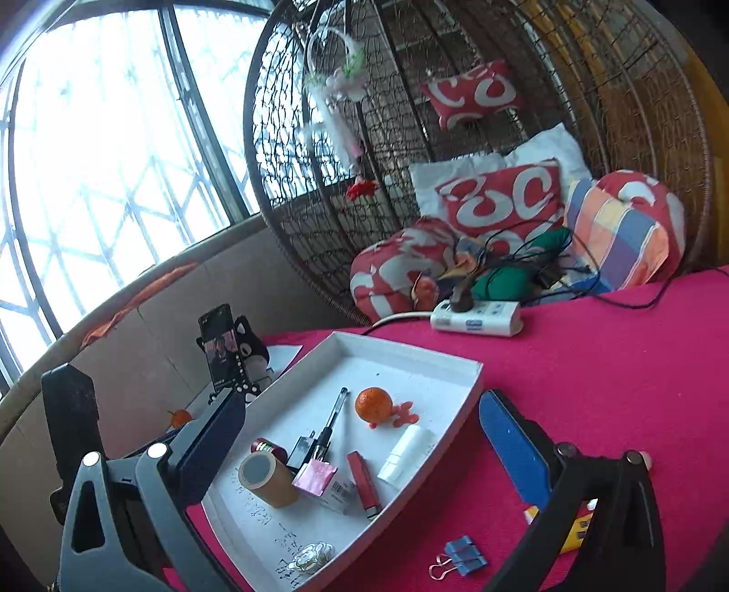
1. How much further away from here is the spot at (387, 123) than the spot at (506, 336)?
45.1 cm.
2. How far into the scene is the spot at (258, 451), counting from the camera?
25.9 cm.
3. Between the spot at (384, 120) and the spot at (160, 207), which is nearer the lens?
The spot at (160, 207).
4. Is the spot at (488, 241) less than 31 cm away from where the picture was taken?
No.
